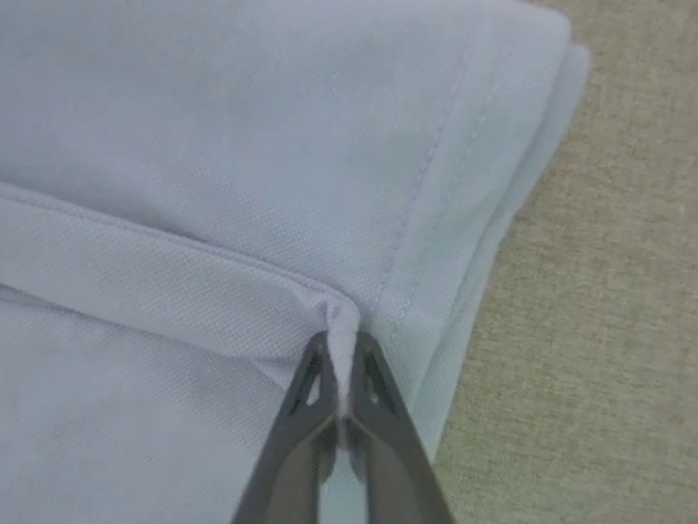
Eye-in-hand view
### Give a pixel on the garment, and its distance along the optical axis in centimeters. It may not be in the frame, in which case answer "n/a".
column 76, row 140, 10.1 cm

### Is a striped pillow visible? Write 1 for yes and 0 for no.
0

